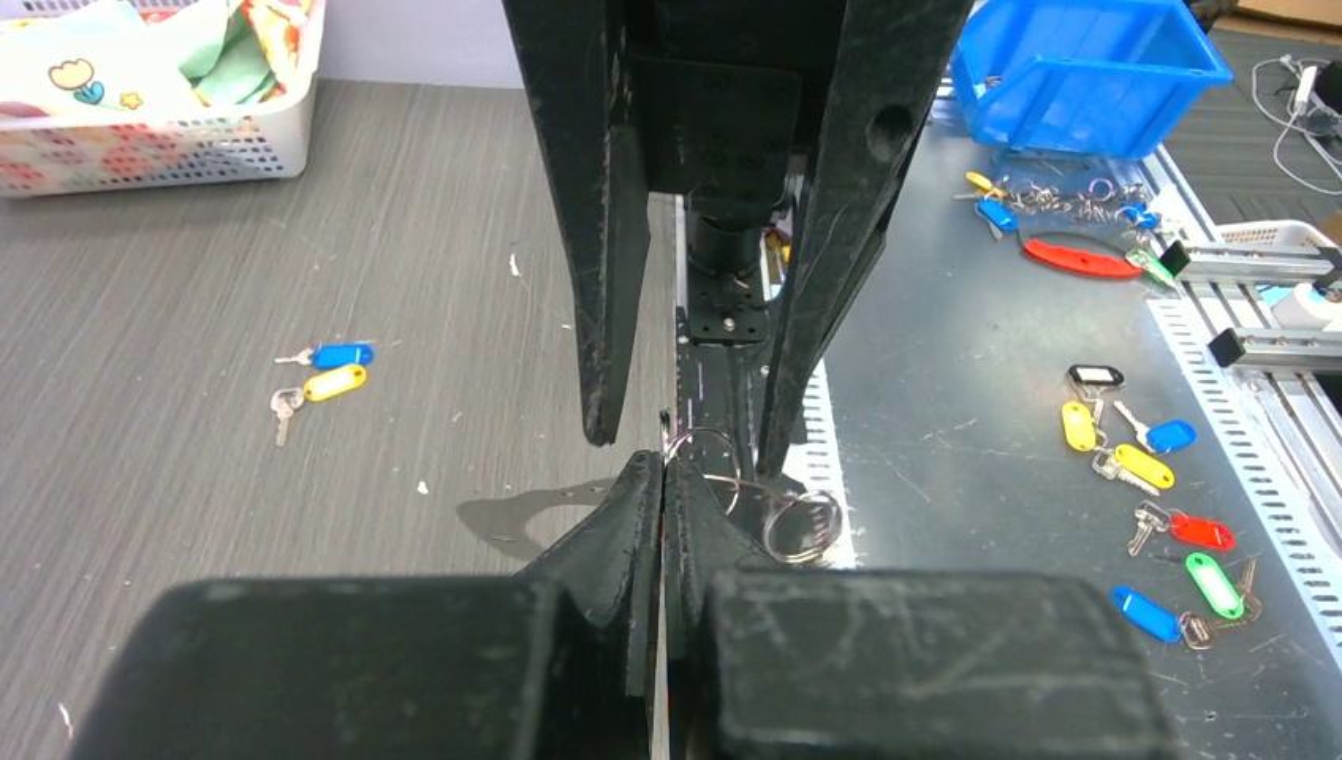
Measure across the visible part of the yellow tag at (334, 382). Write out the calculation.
Real size ≈ 5.1 cm
Opposite edges: (304, 393), (367, 372)
Size in the image = √((367 − 304)² + (393 − 372)²) = 66 px
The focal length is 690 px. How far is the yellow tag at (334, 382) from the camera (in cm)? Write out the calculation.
Depth = focal length × real size / size in the image = 690 × 5.1 / 66 = 53.3 cm
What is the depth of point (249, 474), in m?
0.507
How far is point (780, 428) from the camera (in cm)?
15.5
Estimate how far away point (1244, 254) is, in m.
0.693
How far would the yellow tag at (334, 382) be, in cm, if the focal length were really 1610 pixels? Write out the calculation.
Depth = focal length × real size / size in the image = 1610 × 5.1 / 66 = 124.4 cm
